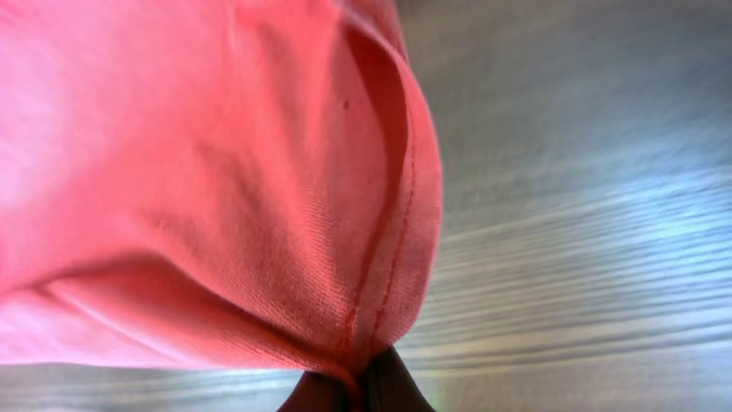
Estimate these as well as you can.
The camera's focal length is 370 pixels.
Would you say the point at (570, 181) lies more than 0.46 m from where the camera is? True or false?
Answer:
False.
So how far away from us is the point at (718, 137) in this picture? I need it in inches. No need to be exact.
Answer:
9
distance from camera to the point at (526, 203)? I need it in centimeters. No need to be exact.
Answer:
26
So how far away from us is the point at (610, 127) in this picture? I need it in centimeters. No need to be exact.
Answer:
23
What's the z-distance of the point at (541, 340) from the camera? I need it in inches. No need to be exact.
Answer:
12
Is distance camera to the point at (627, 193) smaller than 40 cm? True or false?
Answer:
True.
